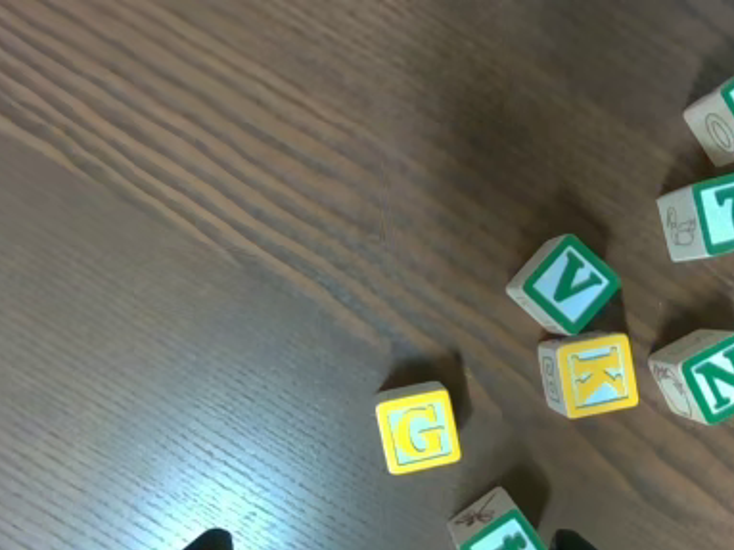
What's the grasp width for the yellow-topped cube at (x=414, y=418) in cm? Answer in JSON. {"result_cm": 2.9}
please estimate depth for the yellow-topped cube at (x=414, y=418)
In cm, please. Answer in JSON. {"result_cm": 25.1}
